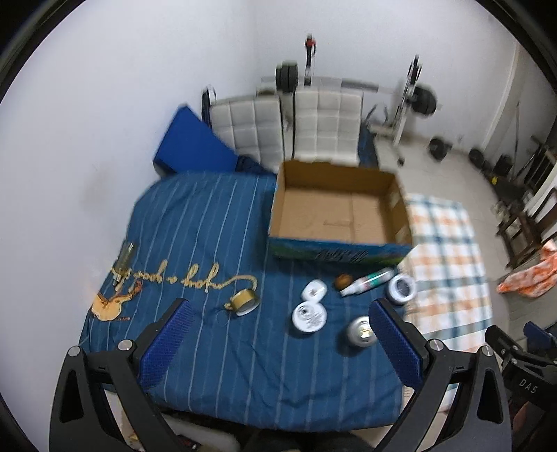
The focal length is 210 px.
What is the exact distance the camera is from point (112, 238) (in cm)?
49.5

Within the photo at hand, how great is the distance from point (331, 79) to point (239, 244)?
6.496 ft

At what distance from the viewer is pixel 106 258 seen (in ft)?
1.559

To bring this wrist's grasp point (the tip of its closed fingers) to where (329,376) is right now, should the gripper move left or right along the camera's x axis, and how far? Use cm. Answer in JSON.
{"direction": "right", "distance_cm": 10.3}

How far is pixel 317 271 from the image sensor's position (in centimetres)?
50.5

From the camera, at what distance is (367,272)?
19.45 inches

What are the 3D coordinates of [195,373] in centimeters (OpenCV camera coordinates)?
(-18.9, 30.4, 37.8)

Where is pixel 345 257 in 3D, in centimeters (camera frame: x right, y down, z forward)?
(15.0, 4.7, 48.0)

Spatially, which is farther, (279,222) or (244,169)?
(244,169)

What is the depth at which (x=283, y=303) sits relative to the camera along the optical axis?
467 millimetres

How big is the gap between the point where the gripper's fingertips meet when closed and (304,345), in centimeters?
34.9

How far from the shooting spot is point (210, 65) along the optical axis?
825mm

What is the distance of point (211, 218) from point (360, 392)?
1.918 ft

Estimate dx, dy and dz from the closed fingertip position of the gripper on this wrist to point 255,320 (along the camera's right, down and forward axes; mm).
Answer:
(-55, 151, 317)

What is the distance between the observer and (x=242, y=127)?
988 mm

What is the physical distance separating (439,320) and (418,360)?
52.2cm

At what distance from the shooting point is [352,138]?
3.728ft

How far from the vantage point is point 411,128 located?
1944 mm

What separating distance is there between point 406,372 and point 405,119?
2.333 m

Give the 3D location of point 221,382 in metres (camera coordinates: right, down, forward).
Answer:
(-0.126, 0.315, 0.371)

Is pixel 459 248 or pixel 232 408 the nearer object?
pixel 232 408

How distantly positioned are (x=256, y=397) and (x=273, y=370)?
74 mm

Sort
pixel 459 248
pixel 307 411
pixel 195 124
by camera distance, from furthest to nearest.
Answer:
pixel 195 124
pixel 459 248
pixel 307 411

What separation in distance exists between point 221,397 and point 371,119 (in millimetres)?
2518

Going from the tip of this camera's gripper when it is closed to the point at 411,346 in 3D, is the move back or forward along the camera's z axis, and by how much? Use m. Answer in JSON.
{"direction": "back", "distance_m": 0.062}

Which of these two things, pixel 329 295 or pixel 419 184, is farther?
pixel 419 184

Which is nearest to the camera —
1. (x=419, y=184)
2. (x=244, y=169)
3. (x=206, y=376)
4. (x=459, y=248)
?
(x=206, y=376)
